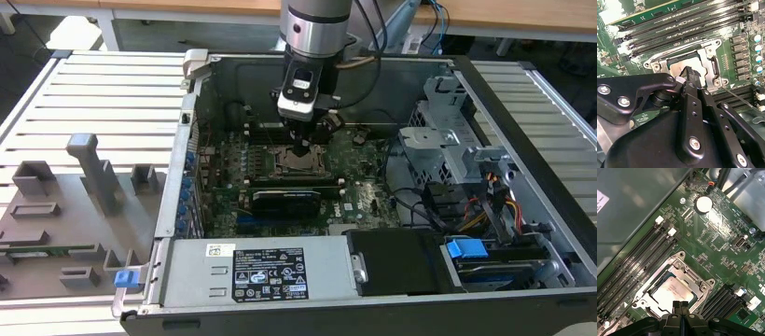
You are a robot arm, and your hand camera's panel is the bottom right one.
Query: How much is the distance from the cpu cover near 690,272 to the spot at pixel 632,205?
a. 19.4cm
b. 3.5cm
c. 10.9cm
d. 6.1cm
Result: c
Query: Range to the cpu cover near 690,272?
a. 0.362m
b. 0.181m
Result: b
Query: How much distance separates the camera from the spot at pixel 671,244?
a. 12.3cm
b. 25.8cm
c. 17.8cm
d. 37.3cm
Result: c
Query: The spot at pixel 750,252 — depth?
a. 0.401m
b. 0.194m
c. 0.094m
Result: b
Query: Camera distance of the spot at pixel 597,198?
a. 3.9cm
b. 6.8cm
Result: b
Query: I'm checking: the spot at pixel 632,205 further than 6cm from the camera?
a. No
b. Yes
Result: b
